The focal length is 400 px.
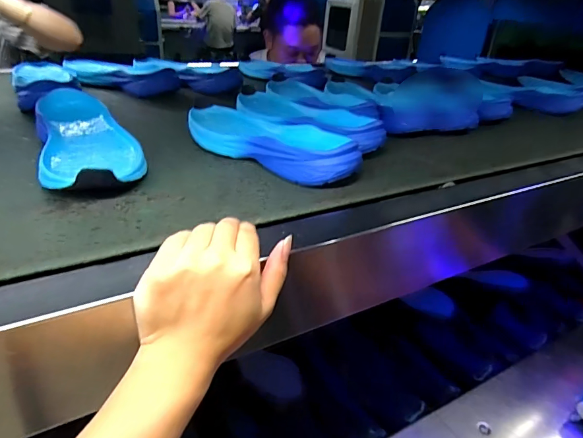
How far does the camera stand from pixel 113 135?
0.480 metres

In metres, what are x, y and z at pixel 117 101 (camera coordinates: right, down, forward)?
(-0.295, -0.199, 0.682)

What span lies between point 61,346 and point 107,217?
1.698 feet

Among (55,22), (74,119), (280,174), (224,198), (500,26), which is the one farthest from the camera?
(500,26)

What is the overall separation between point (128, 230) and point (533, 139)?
0.632 meters

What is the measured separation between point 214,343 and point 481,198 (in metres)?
0.314

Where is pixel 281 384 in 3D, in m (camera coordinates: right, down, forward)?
(-0.015, 0.257, 0.623)

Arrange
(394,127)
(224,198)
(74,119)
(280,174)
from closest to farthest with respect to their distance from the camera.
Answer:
(224,198), (280,174), (74,119), (394,127)

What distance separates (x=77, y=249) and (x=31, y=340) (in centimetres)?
50.3

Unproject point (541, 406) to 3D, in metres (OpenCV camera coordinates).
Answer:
(0.462, 0.347, 0.744)

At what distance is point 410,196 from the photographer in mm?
423

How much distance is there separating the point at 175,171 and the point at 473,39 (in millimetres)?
1566

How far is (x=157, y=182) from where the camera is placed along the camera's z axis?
417mm

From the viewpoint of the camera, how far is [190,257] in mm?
262

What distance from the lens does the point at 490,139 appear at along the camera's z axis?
640 mm

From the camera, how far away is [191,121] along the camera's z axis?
53.6 centimetres

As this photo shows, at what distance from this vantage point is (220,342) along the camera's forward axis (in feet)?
0.855

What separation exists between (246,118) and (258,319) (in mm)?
351

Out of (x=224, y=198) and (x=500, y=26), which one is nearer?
(x=224, y=198)

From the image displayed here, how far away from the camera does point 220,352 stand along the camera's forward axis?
260 millimetres

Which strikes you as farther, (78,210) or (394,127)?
(394,127)

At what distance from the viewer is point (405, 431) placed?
639 millimetres

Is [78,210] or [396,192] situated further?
[396,192]
